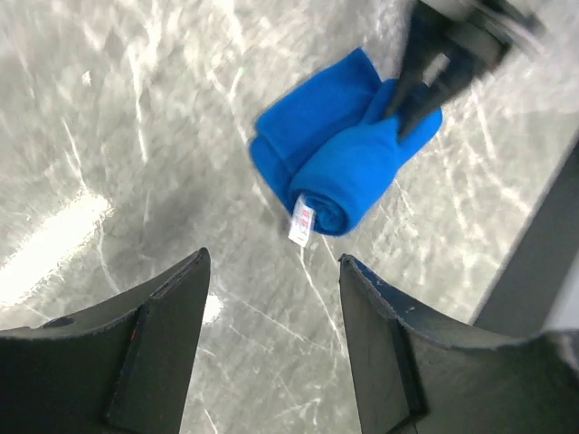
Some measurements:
I'd like the distance from the camera to the spot at pixel x=492, y=282.
424mm
Is the spot at pixel x=197, y=305 nearer the camera than the spot at pixel x=36, y=197, or is it the reverse?
the spot at pixel x=197, y=305
what depth is the spot at pixel x=487, y=326 at
415mm
